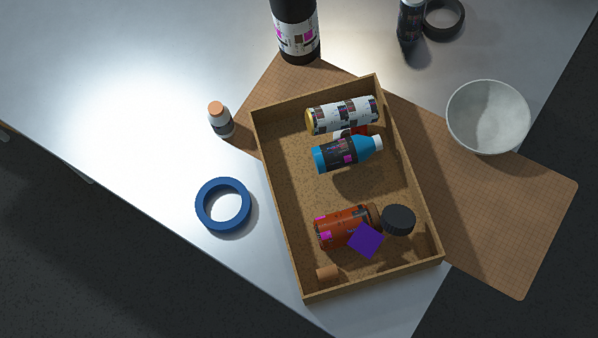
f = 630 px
Is pixel (309,191) nearer the camera than pixel (546,150) is?
=> yes
Distance of the cap at (398,220) from the lens?
=> 1.11 metres
The bottle at (345,152) is how far from the cap at (398,220)?
=> 0.16 metres
How far is it from pixel (401,171) over to pixel (281,45)?
=> 0.35 metres
Less than 0.9 metres between the lens and the bottle at (345,152)?
=> no
